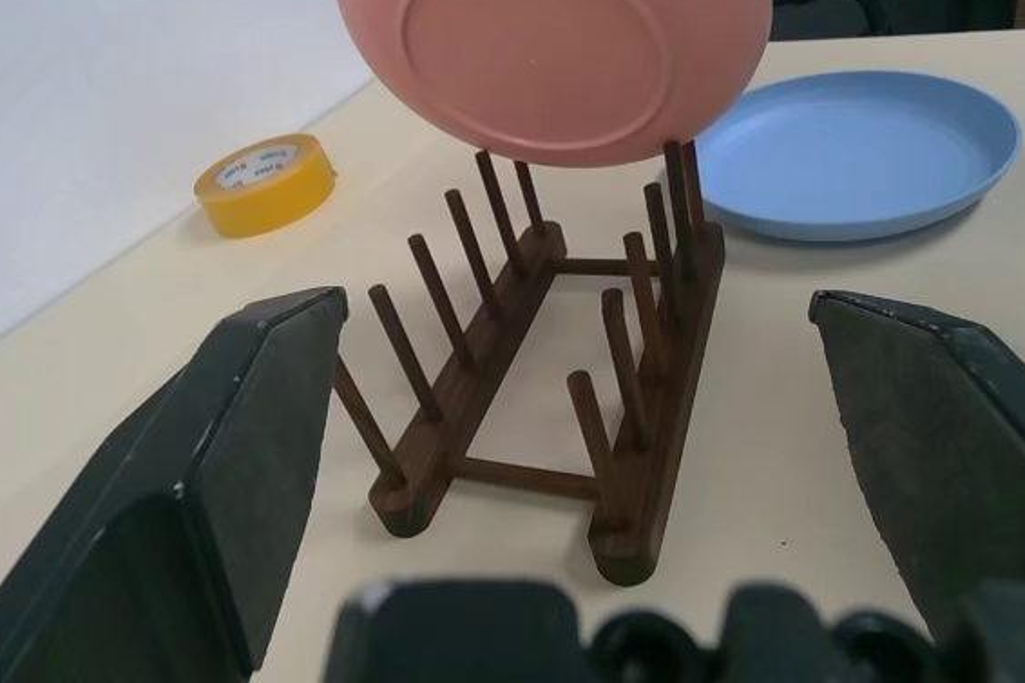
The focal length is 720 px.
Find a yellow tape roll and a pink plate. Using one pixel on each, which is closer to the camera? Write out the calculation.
Yellow tape roll: pixel (272, 183), depth ≈ 55.6 cm
Pink plate: pixel (569, 20), depth ≈ 26.9 cm
Comparison: 26.9 < 55.6
Closer to the camera: pink plate
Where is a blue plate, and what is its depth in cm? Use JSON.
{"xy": [835, 156], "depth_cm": 44.4}
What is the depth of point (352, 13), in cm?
28.8
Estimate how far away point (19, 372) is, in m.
0.476
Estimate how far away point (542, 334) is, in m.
0.377
